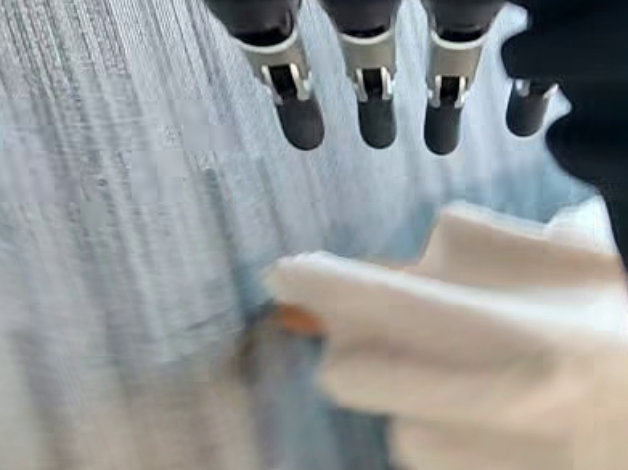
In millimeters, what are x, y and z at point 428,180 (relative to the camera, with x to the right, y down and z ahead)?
(189, -90, 783)

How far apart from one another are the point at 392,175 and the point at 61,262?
439 mm

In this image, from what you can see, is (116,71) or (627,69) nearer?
(627,69)

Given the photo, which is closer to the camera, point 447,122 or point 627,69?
point 627,69

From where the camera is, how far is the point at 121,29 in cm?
60.0

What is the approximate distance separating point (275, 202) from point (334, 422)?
1.030 feet

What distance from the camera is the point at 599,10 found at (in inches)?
2.10

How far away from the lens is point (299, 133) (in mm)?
180

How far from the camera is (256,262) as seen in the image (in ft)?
2.147

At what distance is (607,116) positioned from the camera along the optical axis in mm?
60

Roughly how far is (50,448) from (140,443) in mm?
82

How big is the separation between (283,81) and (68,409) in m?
0.524

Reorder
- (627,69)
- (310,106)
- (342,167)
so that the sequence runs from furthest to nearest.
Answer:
(342,167), (310,106), (627,69)

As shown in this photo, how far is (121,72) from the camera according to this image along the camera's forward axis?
0.597 m

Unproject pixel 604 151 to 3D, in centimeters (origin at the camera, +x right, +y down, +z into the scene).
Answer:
(4.1, -1.2, 6.2)

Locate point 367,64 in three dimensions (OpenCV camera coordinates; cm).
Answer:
(1.7, -5.5, 15.2)

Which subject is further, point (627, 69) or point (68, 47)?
point (68, 47)

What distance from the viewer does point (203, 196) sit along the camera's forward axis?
0.627 meters

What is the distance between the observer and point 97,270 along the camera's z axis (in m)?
0.578

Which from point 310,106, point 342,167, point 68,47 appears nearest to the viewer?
point 310,106

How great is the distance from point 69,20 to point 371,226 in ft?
1.472

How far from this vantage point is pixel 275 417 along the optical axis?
66.2 centimetres

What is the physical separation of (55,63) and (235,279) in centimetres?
31.0
